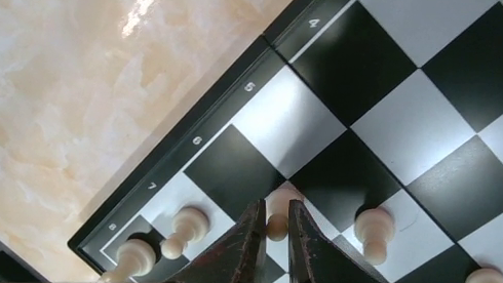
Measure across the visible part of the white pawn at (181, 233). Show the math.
Actual span ≈ 2.4 cm
Edge pixels: (162, 253), (202, 213)
Span in the image = √((202 - 162)² + (253 - 213)²) = 57 px
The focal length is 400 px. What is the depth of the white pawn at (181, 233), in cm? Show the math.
Depth = focal length · actual span / span in the image = 400 · 2.4 / 57 = 16.8 cm
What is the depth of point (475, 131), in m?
0.142
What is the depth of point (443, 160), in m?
0.147
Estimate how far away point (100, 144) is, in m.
0.189
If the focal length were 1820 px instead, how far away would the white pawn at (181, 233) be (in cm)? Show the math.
Depth = focal length · actual span / span in the image = 1820 · 2.4 / 57 = 76.6 cm
